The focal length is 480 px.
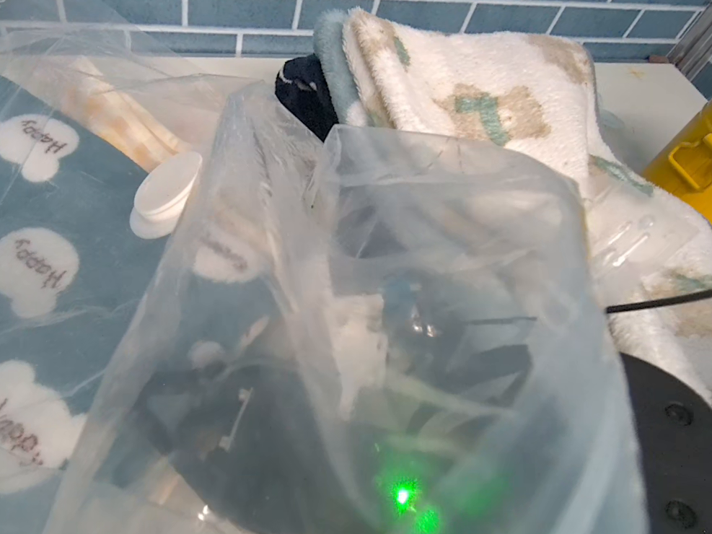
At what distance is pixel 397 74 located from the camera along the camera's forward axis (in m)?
0.343

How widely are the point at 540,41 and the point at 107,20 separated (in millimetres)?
404

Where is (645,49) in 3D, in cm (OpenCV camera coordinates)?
(37.9, -27.0, 77.0)

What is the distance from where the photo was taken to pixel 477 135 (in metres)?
0.364

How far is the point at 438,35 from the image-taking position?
0.406m

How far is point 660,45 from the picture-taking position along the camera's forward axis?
0.773 metres

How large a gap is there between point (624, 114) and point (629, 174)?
315 mm

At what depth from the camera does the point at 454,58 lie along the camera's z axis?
39.5 cm

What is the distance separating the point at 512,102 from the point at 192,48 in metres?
0.342

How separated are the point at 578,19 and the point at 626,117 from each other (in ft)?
0.440

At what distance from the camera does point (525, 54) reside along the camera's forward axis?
42.3cm

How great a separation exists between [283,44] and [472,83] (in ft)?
0.882

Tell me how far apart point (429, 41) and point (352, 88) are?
0.071m

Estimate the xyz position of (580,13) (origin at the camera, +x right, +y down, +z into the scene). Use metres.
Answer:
(0.264, -0.286, 0.685)

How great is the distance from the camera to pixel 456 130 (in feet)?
1.171

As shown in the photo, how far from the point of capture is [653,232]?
0.343 meters

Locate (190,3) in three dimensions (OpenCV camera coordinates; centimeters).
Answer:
(-17.3, -25.0, 49.6)

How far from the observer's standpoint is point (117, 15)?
0.478m
